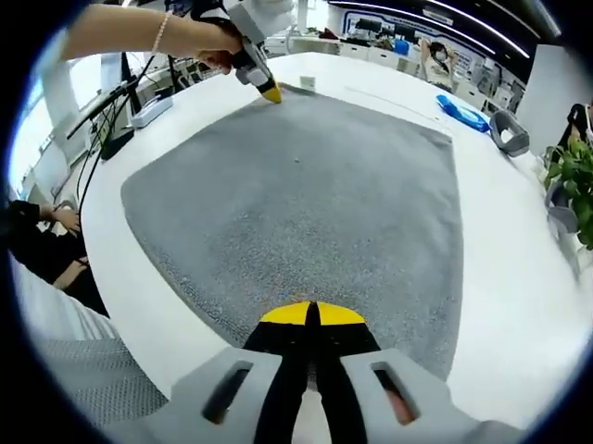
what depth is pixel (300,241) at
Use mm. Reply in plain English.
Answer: The camera is 150 mm from pixel (300,241).
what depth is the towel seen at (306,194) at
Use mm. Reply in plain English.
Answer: The camera is 179 mm from the towel seen at (306,194).
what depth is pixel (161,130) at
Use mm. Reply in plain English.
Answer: The camera is 269 mm from pixel (161,130).
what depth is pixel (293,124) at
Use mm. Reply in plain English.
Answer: The camera is 257 mm from pixel (293,124).
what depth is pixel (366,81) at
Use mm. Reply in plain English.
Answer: The camera is 445 mm from pixel (366,81).
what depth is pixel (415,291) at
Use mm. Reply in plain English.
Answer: The camera is 127 mm from pixel (415,291).
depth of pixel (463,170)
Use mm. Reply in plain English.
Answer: It's about 227 mm away.
